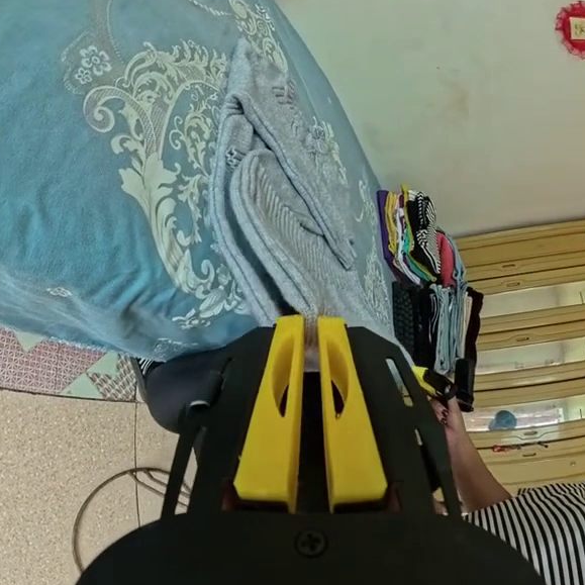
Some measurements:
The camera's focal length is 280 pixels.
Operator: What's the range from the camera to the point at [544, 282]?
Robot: around 1.455 m
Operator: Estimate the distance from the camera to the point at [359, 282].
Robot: around 0.794 m
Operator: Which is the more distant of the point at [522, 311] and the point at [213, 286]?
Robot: the point at [522, 311]
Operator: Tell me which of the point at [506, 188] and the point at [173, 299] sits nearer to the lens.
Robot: the point at [173, 299]
